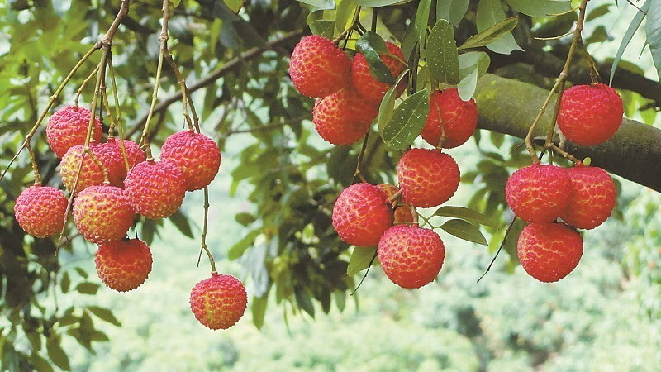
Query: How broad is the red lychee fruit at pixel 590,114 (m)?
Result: 0.033 m
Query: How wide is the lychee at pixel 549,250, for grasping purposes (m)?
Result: 0.035 m
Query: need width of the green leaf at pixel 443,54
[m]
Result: 0.015 m
